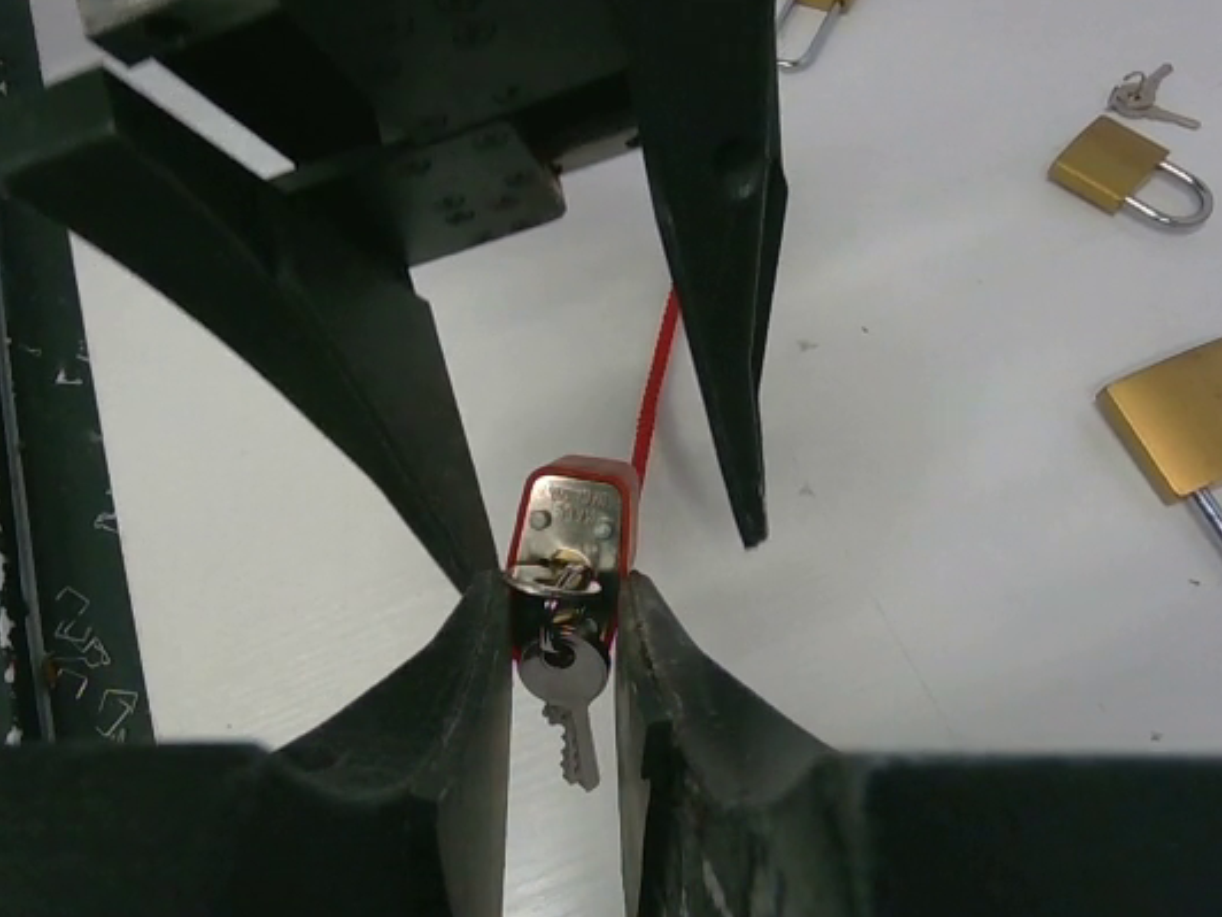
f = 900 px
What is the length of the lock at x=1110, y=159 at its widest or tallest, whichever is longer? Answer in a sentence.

Measured along its longest side, the lock at x=1110, y=159 is about 58 mm.

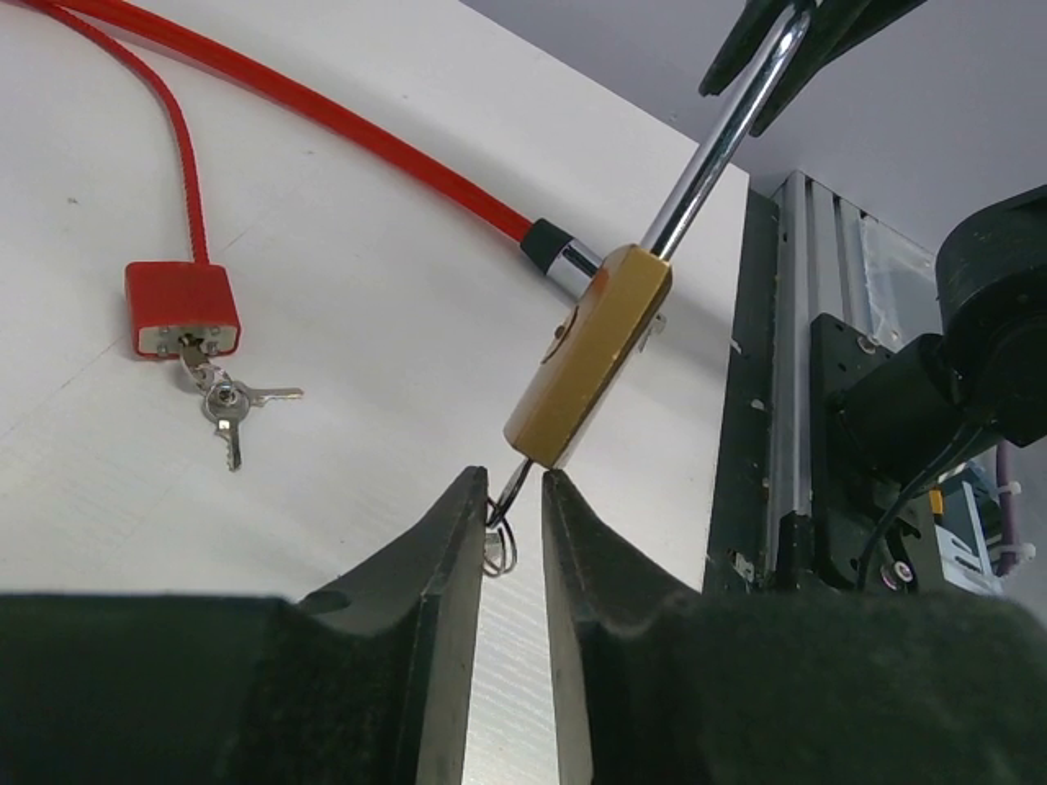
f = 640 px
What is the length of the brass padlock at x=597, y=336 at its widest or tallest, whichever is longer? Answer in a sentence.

Measured along its longest side, the brass padlock at x=597, y=336 is about 44 mm.

